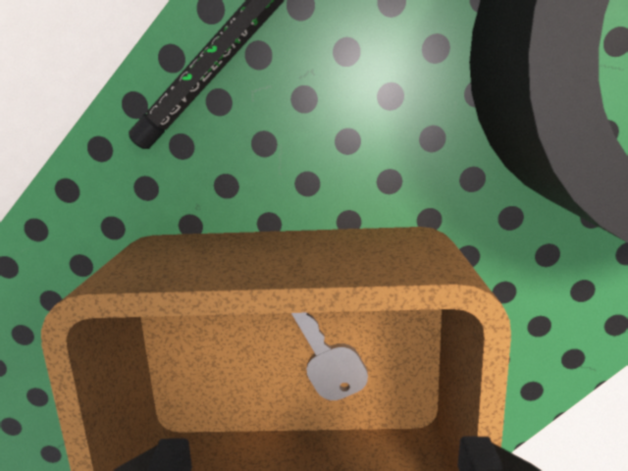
> What is the distance that the fingertips are from the key seen at column 332, row 362?
a) 0.077 m b) 0.112 m
a
> What is the two-direction offset between the gripper axis and the pencil seen at column 201, row 71?
a) left 0.037 m, up 0.075 m b) left 0.037 m, down 0.075 m c) right 0.037 m, down 0.075 m d) right 0.037 m, up 0.075 m
a
> How far do the arm's fingertips sit from the bin seen at column 265, row 358?
a) 0.043 m b) 0.083 m
b
> How much must you move, and which ways, to put your fingers on the spot at pixel column 506, row 143?
a) right 0.053 m, up 0.056 m, forward 0.060 m b) left 0.053 m, up 0.056 m, forward 0.060 m c) right 0.053 m, down 0.056 m, forward 0.060 m d) left 0.053 m, down 0.056 m, forward 0.060 m
a
> How far away is the spot at pixel column 87, row 404 from the hand's fingertips?
a) 0.076 m b) 0.026 m c) 0.053 m d) 0.037 m
a
> Along the gripper's pointing direction, how far is the fingertip plane from the pencil seen at column 201, row 71?
a) 0.074 m b) 0.048 m
a
